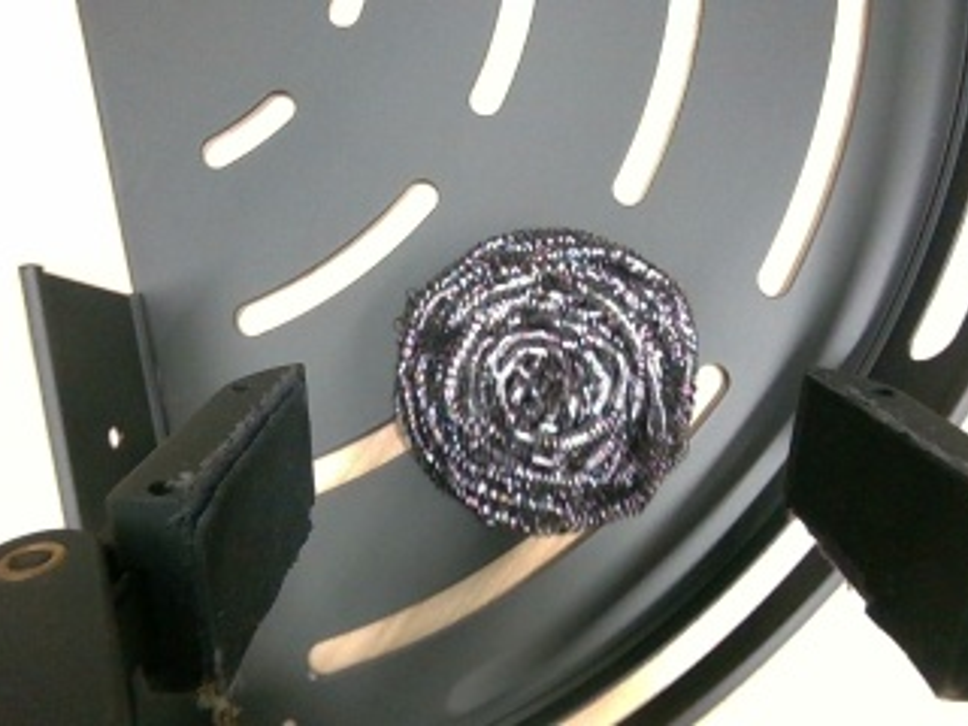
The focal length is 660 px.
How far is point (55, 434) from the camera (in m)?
0.12
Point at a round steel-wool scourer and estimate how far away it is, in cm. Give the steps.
Position in the image: (549, 340)
Edge pixels: (546, 231), (546, 533)
Apparent size = 533 - 231 = 302 px
Real size ≈ 5.6 cm
Distance from the camera = focal length * real size / apparent size = 660 * 5.6 / 302 = 12.2 cm
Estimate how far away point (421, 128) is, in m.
0.16
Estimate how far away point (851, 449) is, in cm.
8.6
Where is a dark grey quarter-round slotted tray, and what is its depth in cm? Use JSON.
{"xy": [231, 228], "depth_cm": 15.8}
